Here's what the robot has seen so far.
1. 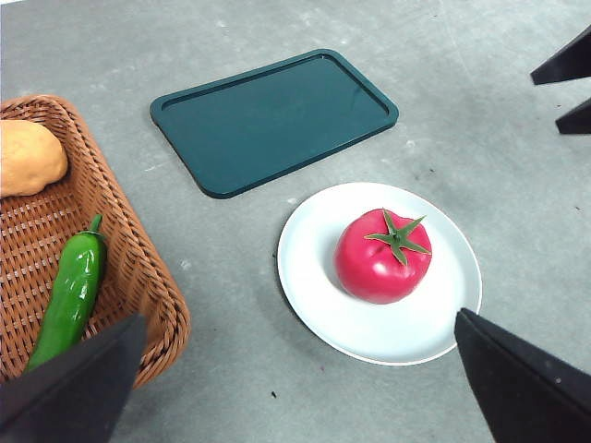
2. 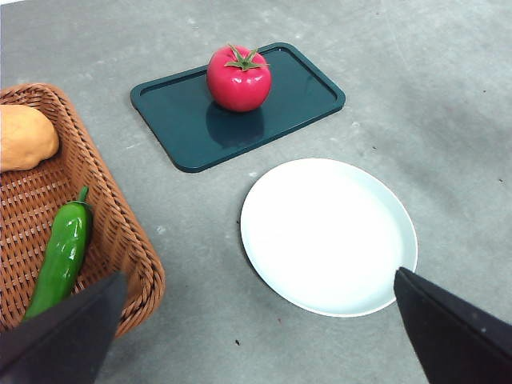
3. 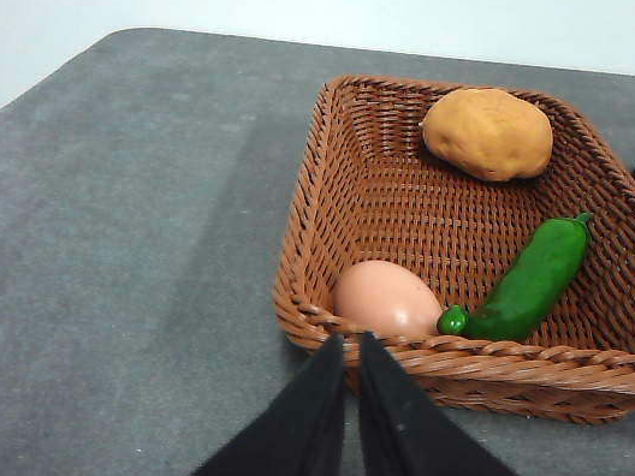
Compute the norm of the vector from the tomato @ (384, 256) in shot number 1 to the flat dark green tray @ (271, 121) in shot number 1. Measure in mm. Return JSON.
{"estimate_mm": 238}
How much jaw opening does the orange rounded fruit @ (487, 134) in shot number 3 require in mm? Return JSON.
{"estimate_mm": 63}
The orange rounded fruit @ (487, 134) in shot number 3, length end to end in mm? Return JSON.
{"estimate_mm": 92}
